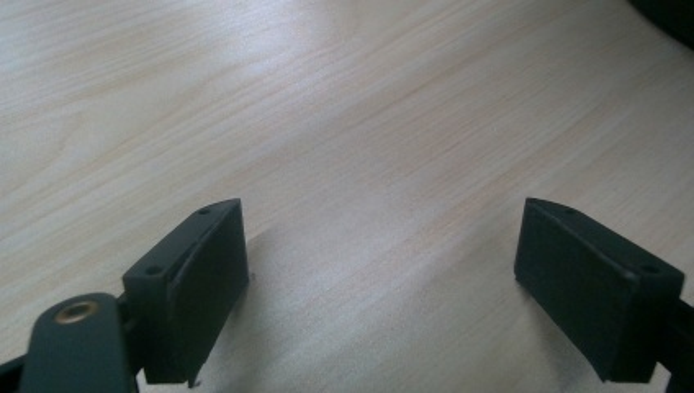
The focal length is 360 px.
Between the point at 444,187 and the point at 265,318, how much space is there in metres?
0.084

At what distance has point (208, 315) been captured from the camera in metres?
0.079

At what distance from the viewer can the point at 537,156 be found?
151 mm

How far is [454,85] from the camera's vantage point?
169 mm

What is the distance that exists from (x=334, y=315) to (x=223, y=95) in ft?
0.364

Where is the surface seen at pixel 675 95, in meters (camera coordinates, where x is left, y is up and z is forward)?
(-0.155, 0.048, 0.166)

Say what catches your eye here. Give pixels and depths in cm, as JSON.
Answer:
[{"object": "bag", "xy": [666, 17], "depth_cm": 17.9}]

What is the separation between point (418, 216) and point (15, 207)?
15.9 centimetres

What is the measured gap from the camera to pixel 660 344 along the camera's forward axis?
6.6 centimetres

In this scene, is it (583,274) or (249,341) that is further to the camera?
(249,341)

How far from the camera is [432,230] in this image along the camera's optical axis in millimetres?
136

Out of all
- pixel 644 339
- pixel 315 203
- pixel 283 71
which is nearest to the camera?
pixel 644 339

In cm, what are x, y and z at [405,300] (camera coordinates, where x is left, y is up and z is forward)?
(-2.0, -3.6, 12.4)

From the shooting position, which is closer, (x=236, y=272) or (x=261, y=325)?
(x=236, y=272)

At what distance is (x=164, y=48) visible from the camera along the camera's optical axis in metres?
0.179

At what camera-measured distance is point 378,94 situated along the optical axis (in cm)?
16.5

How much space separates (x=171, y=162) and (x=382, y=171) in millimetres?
89

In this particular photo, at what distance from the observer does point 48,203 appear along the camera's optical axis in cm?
14.0
